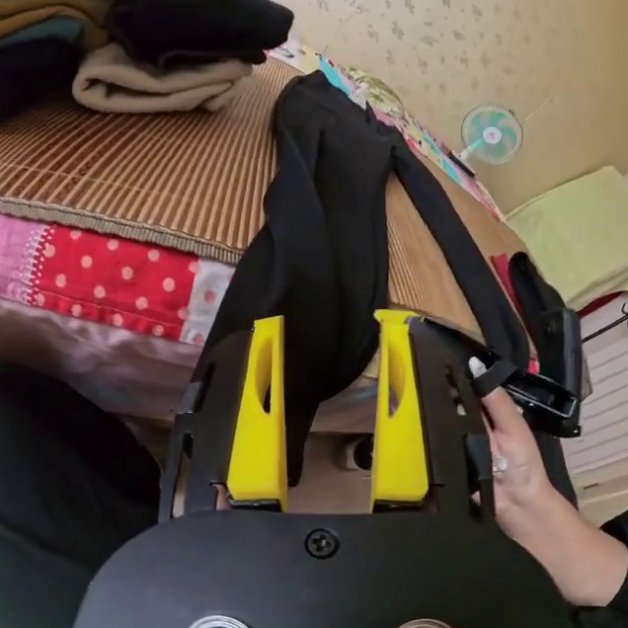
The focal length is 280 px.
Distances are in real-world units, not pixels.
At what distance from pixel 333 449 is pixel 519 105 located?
263.8 centimetres

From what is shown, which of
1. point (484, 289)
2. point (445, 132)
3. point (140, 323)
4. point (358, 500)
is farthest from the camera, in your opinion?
point (445, 132)

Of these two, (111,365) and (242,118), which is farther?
(242,118)

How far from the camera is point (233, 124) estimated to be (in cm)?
36.4

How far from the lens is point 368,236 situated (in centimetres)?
35.1

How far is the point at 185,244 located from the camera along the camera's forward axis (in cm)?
21.9

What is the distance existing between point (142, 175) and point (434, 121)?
2.16 meters

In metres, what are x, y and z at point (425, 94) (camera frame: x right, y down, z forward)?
(0.728, -1.529, 1.477)

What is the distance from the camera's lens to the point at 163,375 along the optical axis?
0.26 metres

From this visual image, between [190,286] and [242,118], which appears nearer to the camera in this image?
[190,286]

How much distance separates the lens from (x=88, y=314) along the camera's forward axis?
184 mm

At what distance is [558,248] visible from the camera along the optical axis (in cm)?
187.0

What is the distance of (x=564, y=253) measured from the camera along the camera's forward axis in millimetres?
1822

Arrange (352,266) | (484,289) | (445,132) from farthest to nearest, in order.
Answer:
(445,132) → (484,289) → (352,266)

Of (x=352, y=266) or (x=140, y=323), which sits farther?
(x=352, y=266)

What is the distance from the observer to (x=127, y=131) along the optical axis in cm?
24.8

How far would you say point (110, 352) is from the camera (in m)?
0.21

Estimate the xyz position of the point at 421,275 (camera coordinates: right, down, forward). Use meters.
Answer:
(0.169, -0.061, 0.419)

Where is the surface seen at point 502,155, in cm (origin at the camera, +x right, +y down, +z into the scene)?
(123.5, -108.8, 142.7)

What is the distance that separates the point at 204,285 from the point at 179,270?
0.03 metres

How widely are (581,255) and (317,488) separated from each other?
8.868ft

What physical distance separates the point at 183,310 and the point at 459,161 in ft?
6.61

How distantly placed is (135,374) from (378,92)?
1657 millimetres
